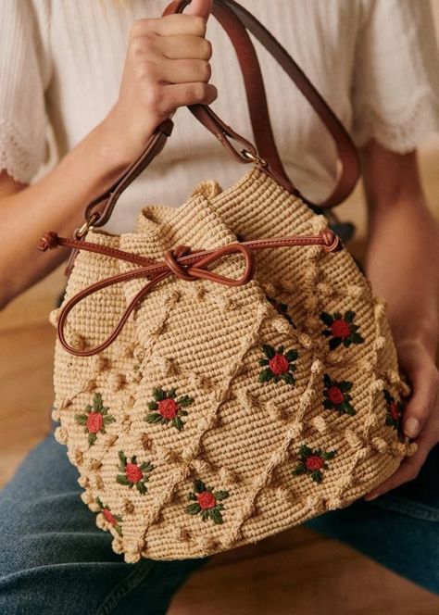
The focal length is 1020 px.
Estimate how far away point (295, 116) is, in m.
1.079
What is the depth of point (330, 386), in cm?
83.4
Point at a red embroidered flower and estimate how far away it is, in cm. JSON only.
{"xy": [94, 419], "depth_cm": 84.0}
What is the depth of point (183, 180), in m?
1.072
